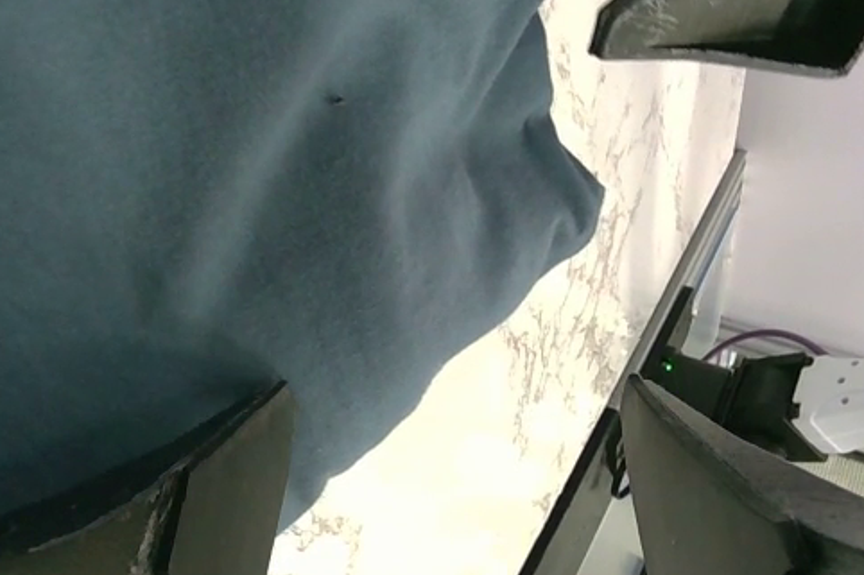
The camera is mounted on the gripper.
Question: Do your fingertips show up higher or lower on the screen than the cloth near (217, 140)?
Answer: Lower

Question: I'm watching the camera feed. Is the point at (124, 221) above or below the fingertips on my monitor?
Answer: Above

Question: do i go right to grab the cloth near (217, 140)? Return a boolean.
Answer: False

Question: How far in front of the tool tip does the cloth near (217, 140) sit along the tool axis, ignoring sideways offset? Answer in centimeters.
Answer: 0.6 cm

